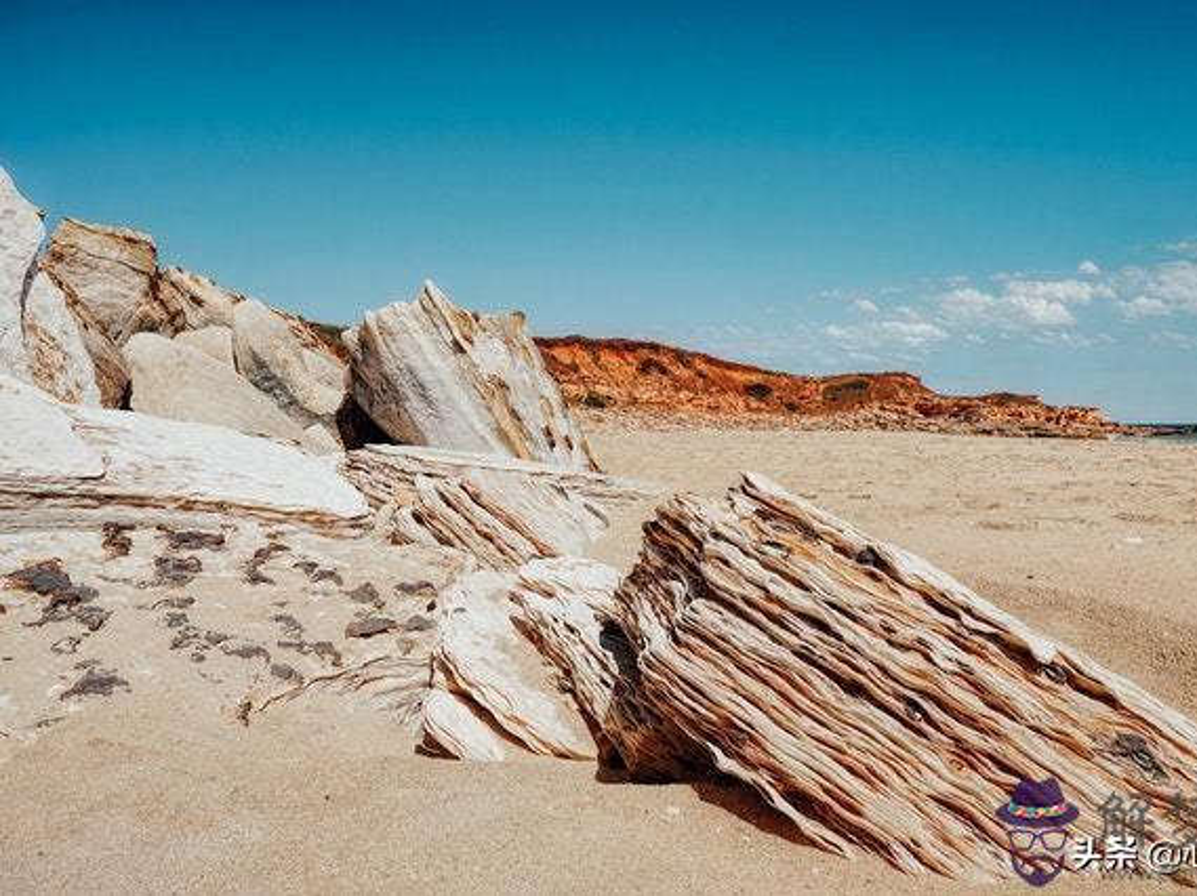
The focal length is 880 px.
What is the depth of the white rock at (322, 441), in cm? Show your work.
Edge pixels: (316, 423), (331, 454)
Actual size ~ 30.1 cm
Size in pixels = sqrt((331 - 316)**2 + (454 - 423)**2) = 34 px
Depth = focal length * actual size / size in pixels = 880 * 30.1 / 34 = 779.1 cm
